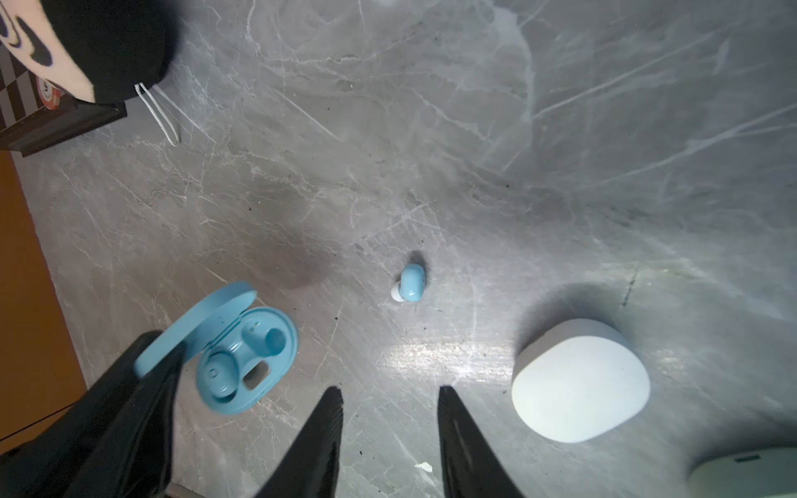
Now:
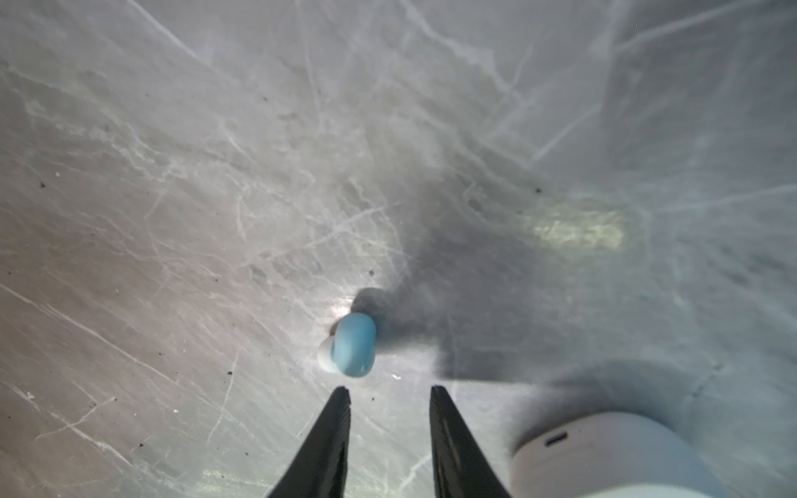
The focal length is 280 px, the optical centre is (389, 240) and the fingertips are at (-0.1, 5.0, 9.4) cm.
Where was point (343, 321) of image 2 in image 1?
[407, 270]
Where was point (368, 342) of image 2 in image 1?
[419, 280]
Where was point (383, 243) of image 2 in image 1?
[428, 223]
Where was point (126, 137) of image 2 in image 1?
[298, 180]
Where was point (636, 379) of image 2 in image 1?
[585, 296]
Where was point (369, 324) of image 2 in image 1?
[421, 271]
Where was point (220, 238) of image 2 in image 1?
[340, 229]
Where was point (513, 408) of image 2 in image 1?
[513, 325]
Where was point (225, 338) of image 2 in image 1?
[335, 293]
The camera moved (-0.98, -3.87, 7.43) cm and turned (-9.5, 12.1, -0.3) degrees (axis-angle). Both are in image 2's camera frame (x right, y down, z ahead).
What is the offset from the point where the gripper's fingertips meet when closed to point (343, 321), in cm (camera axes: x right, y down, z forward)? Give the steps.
Match in image 1: (407, 270)
Lens distortion: small
Without the rotation = (407, 270) rotated by (9.5, -12.1, 0.3) degrees = (347, 223)
Parallax in y = 223 − 321 = -98 px
Pixels from centre = 223 − 240 = -17 px
Depth = (focal length × move down − pixels from centre × move ahead) / parallax = (280 × (-3.87) − (-17) × 7.43) / (-98) = (-1083.6 − (-126.31)) / (-98) = -957.29 / (-98) = 9.8 cm
Right of the camera ≈ -1.6 cm
Down from the camera ≈ 2.6 cm
From the fingertips = (right, down, depth) − fingertips = (-1.6, 2.6, 9.8) − (-0.1, 5.0, 9.4) = (-1.5, -2.4, 0.4) cm
Between the fingers? no
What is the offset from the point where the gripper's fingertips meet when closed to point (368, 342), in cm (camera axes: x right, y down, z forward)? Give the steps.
Match in image 1: (419, 280)
Lens distortion: small
Without the rotation = (419, 280) rotated by (9.5, -12.1, 0.3) degrees = (359, 233)
Parallax in y = 233 − 342 = -109 px
Pixels from centre = 233 − 240 = -7 px
Depth = (focal length × move down − pixels from centre × move ahead) / parallax = (280 × (-3.87) − (-7) × 7.43) / (-109) = (-1083.6 − (-52.01)) / (-109) = -1031.59 / (-109) = 9.5 cm
Right of the camera ≈ -0.7 cm
Down from the camera ≈ 3.2 cm
From the fingertips = (right, down, depth) − fingertips = (-0.7, 3.2, 9.5) − (-0.1, 5.0, 9.4) = (-0.6, -1.8, 0.1) cm
Between the fingers? maybe
